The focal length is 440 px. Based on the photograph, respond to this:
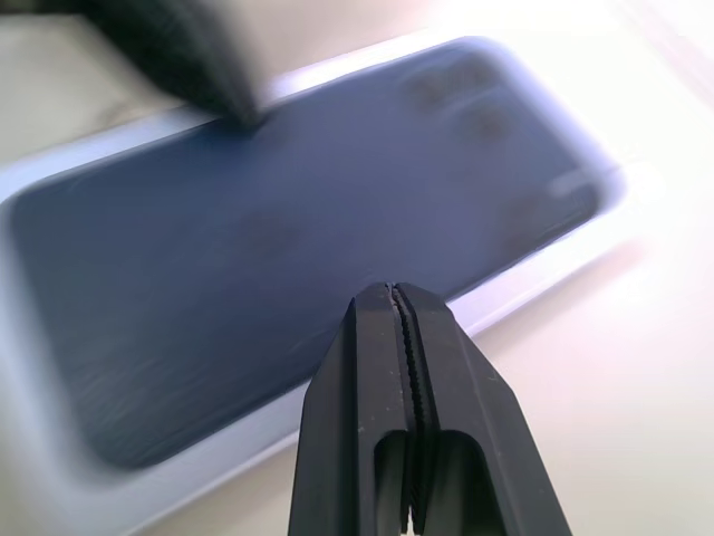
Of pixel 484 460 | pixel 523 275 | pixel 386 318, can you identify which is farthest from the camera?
pixel 523 275

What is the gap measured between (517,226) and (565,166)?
30 mm

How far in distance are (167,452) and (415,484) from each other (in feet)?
0.167

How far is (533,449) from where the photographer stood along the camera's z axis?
6.0 cm

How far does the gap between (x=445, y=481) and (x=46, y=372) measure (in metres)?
0.082

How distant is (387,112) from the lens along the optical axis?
131mm

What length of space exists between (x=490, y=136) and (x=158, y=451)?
0.122 metres

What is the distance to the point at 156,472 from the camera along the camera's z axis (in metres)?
0.086

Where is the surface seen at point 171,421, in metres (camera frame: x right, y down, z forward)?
(-0.036, 0.031, 0.087)

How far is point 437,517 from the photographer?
0.065 m

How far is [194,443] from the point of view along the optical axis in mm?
89

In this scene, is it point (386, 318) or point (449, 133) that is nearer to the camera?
point (386, 318)

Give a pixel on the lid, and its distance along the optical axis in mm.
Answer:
(278, 257), 103 mm

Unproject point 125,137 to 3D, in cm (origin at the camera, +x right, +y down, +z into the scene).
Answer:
(-6.2, -3.6, 12.0)

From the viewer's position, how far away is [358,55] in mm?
145

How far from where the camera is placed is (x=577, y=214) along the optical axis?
12.8cm

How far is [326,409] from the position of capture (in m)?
0.064

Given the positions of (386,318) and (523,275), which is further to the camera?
(523,275)
